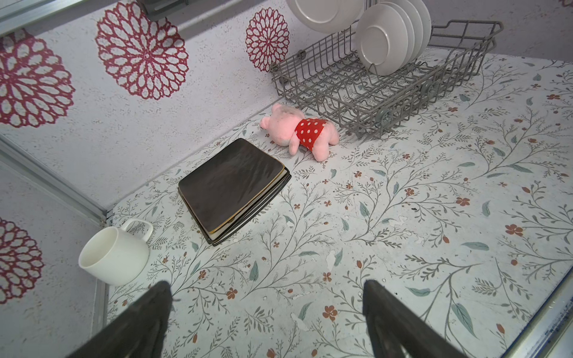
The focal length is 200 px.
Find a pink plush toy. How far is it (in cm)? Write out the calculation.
Position in the image: (293, 131)
Endpoints: (291, 154), (304, 118)
Apparent size = sqrt((304 - 291)^2 + (154 - 118)^2) = 38 px
Physical size: about 9.0 cm
Distance = focal length * physical size / apparent size = 200 * 9.0 / 38 = 47.4 cm
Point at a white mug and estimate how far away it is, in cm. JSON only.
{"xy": [114, 255], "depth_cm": 37.7}
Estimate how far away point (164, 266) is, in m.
0.42
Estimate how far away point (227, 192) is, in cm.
42.9
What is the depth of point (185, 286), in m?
0.38
